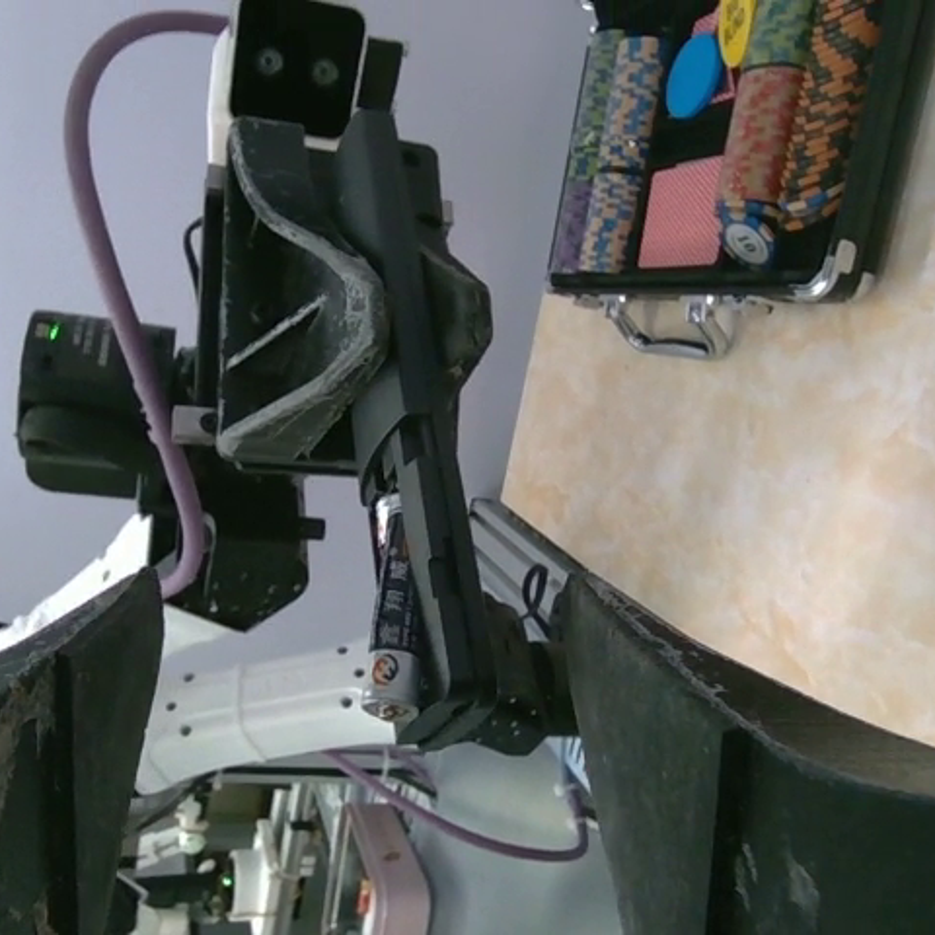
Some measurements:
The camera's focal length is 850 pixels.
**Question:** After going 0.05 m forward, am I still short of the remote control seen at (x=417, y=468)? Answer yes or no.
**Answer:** No.

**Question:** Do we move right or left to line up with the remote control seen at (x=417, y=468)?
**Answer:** Looks like right.

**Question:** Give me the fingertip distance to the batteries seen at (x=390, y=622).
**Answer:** 0.8 cm, roughly.

